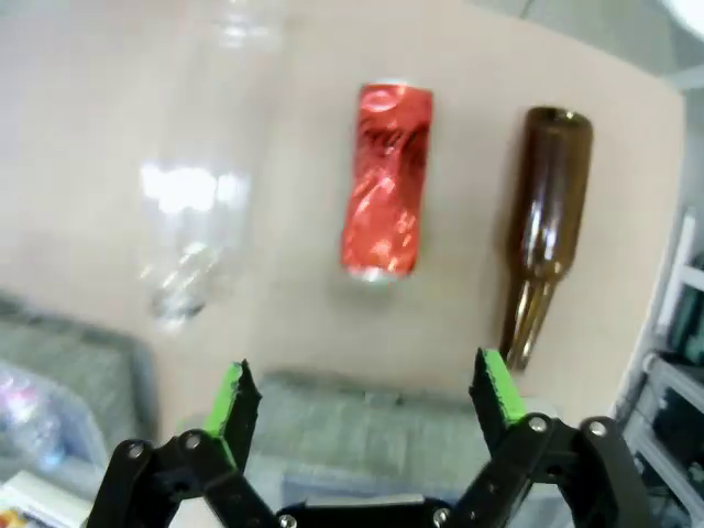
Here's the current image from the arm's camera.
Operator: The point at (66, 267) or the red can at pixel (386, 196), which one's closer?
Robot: the red can at pixel (386, 196)
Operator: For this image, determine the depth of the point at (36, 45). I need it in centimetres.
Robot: 28.7 cm
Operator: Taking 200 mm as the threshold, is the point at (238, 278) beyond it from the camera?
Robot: yes
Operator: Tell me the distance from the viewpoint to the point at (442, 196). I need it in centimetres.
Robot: 28.0 cm
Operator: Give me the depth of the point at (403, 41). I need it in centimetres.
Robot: 25.5 cm
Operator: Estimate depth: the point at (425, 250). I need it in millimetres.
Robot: 288 mm
